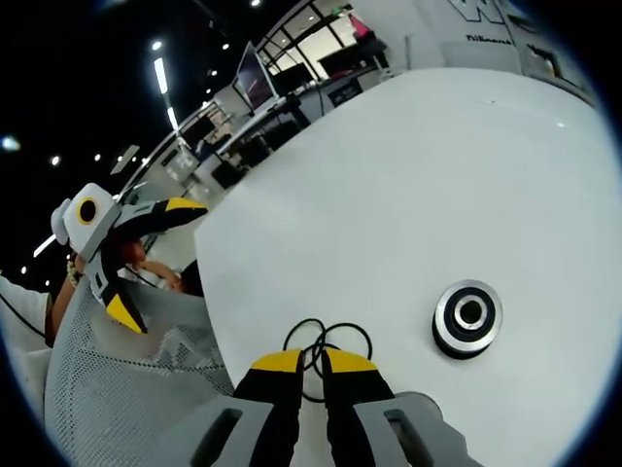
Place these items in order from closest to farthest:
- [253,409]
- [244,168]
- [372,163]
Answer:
[253,409], [372,163], [244,168]

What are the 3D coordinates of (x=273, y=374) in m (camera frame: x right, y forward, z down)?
(-0.017, 0.077, 0.055)

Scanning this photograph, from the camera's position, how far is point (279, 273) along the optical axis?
0.20m

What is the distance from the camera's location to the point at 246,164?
9.781 ft

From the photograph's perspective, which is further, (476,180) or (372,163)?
(372,163)

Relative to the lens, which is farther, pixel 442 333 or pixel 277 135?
pixel 277 135

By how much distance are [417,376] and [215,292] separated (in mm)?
246

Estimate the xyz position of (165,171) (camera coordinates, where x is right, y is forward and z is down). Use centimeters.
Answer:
(-333.8, 352.6, -171.0)

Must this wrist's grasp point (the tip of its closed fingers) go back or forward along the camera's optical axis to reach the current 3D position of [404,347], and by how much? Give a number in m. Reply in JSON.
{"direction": "back", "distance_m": 0.019}

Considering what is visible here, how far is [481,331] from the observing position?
0.237 feet

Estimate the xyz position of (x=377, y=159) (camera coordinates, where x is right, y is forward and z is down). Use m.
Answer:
(0.086, 0.248, -0.118)

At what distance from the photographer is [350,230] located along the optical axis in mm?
193

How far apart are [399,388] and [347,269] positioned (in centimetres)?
10.2

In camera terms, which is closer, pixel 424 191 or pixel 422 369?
pixel 422 369

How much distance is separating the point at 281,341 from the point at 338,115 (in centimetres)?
56.7

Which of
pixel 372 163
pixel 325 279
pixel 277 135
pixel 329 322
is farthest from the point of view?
pixel 277 135

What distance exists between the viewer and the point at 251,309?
0.19 meters

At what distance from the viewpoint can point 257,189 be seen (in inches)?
15.59

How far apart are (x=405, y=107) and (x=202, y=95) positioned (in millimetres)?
4940

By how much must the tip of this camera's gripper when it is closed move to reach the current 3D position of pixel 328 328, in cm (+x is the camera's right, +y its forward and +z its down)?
(0.7, 1.5, -0.3)

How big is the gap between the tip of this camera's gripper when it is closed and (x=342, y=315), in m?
0.03

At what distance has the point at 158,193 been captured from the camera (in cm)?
357.0

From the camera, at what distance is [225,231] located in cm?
34.8

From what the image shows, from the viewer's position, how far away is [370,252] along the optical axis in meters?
0.17

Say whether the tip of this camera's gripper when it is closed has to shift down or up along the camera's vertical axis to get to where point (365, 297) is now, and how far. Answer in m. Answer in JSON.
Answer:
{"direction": "up", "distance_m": 0.026}

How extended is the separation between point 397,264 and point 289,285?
0.321 ft

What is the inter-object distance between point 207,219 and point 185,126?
15.620ft
